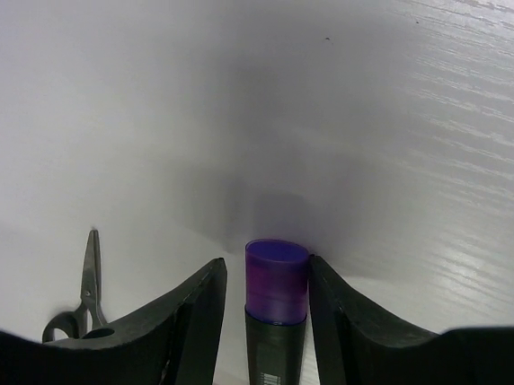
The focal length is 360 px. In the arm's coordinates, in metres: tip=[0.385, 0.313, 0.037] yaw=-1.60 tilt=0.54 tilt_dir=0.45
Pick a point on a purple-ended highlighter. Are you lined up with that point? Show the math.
Purple-ended highlighter: pixel (276, 264)
Going straight down, the gripper lands at: (266, 264)
Gap right in the image ≈ 0.007 m
Gap up in the image ≈ 0.008 m
Image right, in the arm's axes = (cos(yaw), sin(yaw)) = (cos(-1.60), sin(-1.60)) = (-0.029, -1.000)
Image up, in the arm's axes = (-sin(yaw), cos(yaw)) = (1.000, -0.029)
Move = gap right * image right + gap up * image up = 0.007 * (-0.029, -1.000) + 0.008 * (1.000, -0.029) = (0.008, -0.007) m
Goal = tip + move = (0.385, 0.313) + (0.008, -0.007) = (0.393, 0.306) m
Length of the move = sqrt(0.008^2 + (-0.007)^2) = 0.011 m
Lined up (within 0.02 m)? 0.011 < 0.02, so yes
